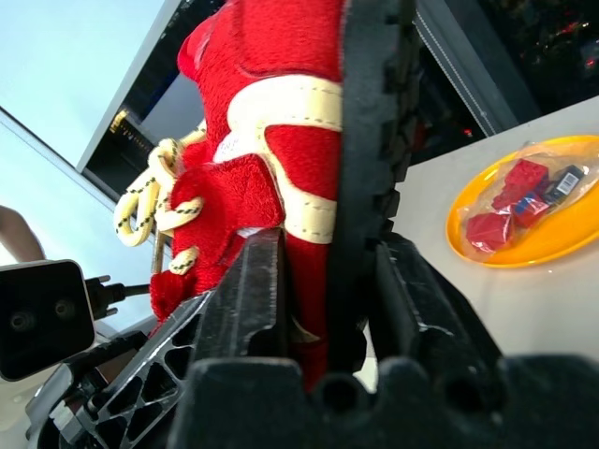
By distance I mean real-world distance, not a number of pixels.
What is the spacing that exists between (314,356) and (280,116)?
0.061 meters

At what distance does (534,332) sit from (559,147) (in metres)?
0.233

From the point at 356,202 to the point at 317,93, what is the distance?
0.026 m

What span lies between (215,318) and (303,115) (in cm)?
4.8

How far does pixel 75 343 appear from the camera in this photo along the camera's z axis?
0.534 feet

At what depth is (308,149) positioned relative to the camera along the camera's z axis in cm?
8.4

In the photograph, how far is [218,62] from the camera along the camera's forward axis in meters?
0.100

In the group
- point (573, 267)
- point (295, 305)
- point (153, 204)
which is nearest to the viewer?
point (295, 305)

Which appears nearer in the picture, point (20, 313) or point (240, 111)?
point (240, 111)

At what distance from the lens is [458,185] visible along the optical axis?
0.562 m

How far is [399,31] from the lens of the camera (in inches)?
3.03

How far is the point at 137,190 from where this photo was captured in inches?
5.15

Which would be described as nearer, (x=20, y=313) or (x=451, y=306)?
(x=451, y=306)

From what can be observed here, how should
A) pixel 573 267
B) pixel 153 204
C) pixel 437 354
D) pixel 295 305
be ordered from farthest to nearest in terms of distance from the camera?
pixel 573 267
pixel 153 204
pixel 295 305
pixel 437 354

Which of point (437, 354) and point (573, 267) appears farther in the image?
point (573, 267)

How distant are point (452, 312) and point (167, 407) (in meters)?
0.078

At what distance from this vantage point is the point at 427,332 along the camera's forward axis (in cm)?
6.3

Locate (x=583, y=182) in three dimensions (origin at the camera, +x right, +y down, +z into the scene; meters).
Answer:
(0.303, -0.043, 0.386)

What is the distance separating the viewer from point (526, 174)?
43.9 centimetres

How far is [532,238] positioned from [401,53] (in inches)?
15.92

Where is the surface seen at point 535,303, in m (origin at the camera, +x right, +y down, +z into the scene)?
(0.234, 0.078, 0.357)

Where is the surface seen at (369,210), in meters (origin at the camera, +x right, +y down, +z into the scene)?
(0.017, -0.003, 0.082)

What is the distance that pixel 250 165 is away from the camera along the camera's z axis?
9.8 cm
